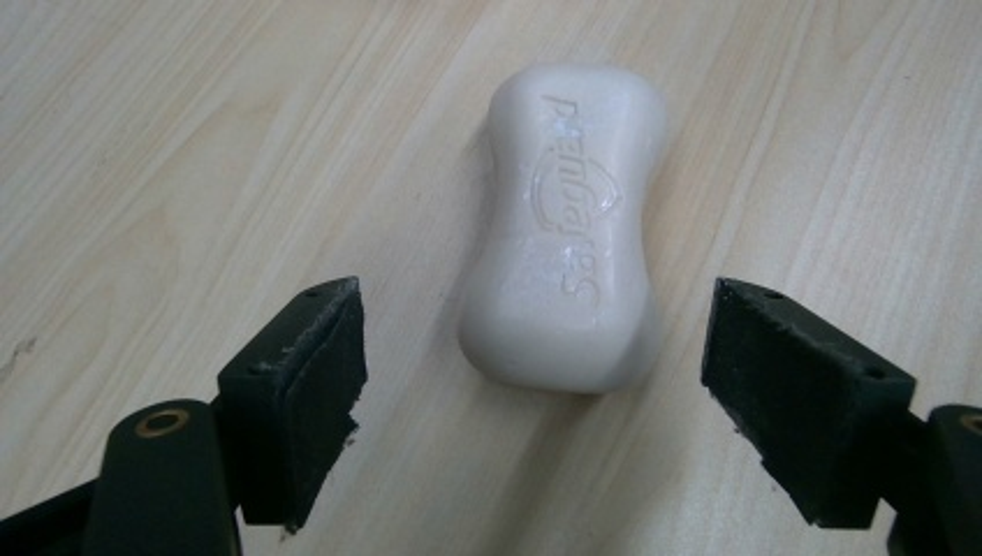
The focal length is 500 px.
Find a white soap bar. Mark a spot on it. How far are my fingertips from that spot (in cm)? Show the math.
Where the fingertips would meet: at (534, 311), depth ≈ 11.4 cm
White soap bar: at (557, 318), depth ≈ 11.8 cm
Ahead = object depth - fingertip depth = 11.8 - 11.4 = 0.4 cm
Right of the fingertips ≈ 0.6 cm
Down from the fingertips ≈ 0.2 cm
Straight-line distance = sqrt(ahead^2 + right^2 + down^2) = sqrt(0.4^2 + 0.6^2 + 0.2^2) = 0.7 cm
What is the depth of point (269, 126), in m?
0.178
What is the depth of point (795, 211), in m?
0.151
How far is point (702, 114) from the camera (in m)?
0.163
